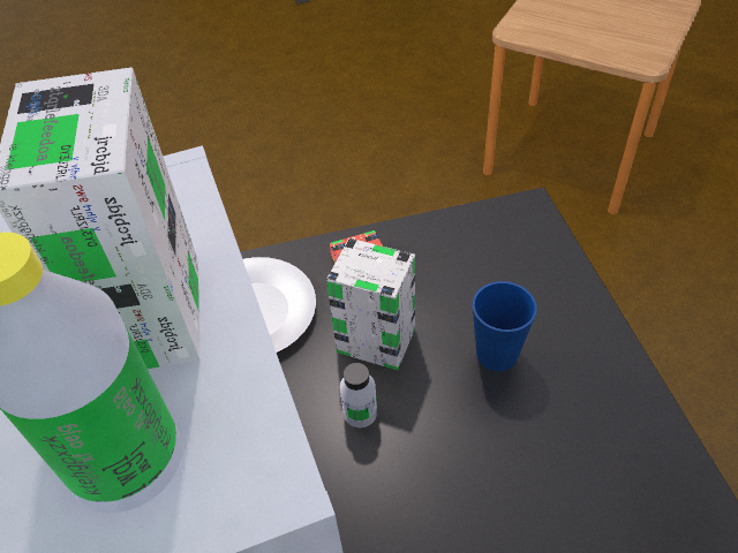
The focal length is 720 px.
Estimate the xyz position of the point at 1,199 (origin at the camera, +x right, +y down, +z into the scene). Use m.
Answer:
(-0.179, -0.037, 0.351)

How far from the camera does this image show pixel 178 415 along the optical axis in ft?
1.475

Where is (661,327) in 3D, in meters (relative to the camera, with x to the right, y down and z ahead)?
(0.718, 0.126, 1.766)

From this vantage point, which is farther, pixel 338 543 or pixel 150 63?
pixel 150 63

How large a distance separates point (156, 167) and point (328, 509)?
0.225m

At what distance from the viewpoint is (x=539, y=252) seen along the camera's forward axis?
1078 mm

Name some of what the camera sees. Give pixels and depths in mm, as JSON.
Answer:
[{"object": "bottle", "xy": [359, 395], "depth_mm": 850}, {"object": "box", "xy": [103, 204], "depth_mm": 364}, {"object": "cup", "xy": [502, 313], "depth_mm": 945}]

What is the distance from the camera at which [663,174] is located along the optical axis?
2124 mm

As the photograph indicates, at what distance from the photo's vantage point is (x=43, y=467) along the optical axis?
43.1 cm

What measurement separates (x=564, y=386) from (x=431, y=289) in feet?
0.763

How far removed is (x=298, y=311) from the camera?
1013 mm

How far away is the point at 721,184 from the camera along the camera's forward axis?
6.836 ft

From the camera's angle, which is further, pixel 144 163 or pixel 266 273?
pixel 266 273

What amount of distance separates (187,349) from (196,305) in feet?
0.135

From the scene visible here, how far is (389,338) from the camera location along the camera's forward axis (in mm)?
904

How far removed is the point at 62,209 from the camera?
1.187 feet

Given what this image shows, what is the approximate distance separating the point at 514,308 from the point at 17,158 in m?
0.682

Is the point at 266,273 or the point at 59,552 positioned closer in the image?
the point at 59,552
